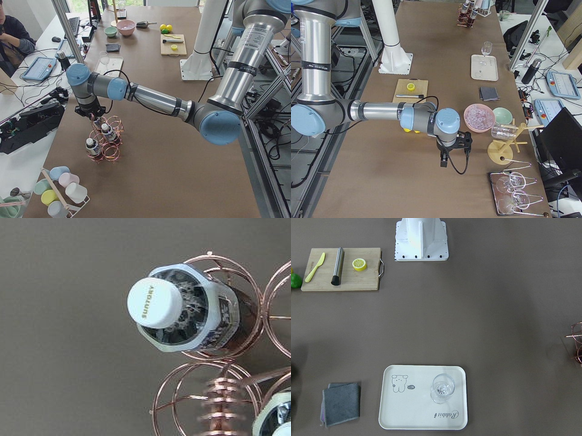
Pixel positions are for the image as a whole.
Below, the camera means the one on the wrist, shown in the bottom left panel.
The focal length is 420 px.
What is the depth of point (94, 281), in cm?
49.1
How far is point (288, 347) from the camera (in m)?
0.46
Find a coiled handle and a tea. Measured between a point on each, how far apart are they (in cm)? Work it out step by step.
Coiled handle: pixel (219, 423), depth ≈ 33.4 cm
Tea: pixel (161, 299), depth ≈ 28.5 cm
Difference across the image ≈ 10.9 cm
Depth difference = 33.4 - 28.5 = 4.9 cm
Total distance = √(difference across the image² + depth difference²) = √(10.9² + 4.9²) = 12.0 cm
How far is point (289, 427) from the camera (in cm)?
26.5
